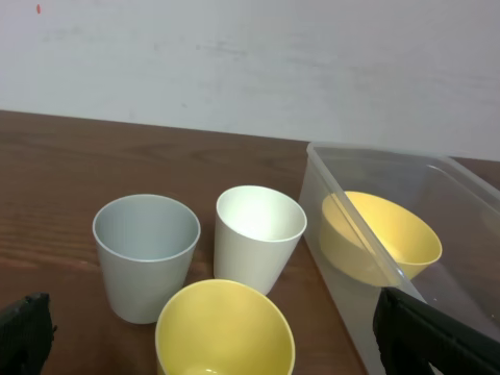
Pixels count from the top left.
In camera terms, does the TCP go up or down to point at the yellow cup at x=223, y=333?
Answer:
down
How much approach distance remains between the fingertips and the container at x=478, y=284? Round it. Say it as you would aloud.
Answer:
twenty centimetres
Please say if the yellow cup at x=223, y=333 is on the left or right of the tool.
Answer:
right
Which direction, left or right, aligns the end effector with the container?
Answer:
right
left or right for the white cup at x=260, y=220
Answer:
right
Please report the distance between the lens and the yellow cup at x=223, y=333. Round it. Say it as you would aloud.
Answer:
twenty-three centimetres
